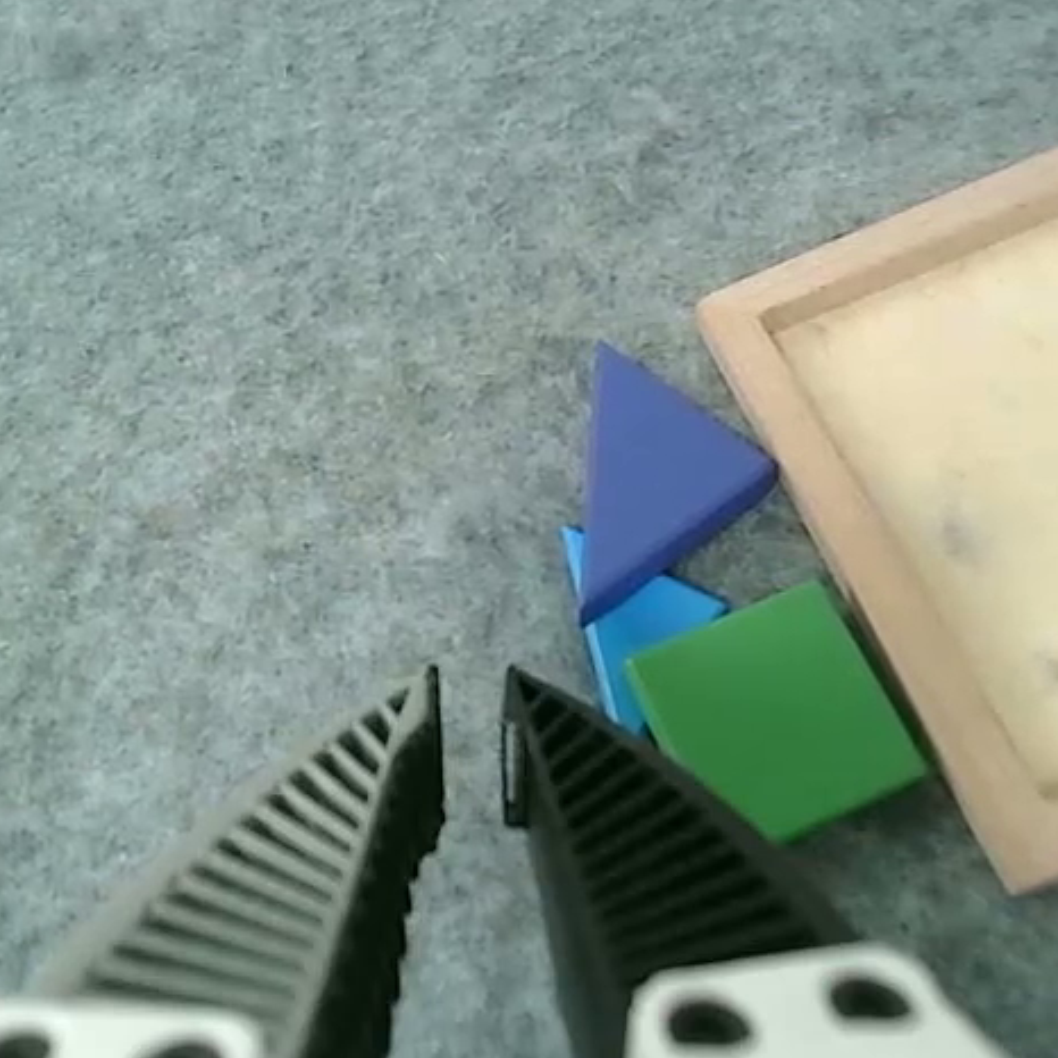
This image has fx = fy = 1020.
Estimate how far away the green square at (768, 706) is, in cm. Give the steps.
Real size ≈ 3.6 cm
Edges: (723, 616), (827, 823)
Size in the image = √((827 − 723)² + (823 − 616)²) = 232 px
Distance from the camera = focal length × real size / size in the image = 1020 × 3.6 / 232 = 15.8 cm
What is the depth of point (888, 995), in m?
0.076
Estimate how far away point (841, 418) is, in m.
0.196
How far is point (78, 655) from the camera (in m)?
0.212
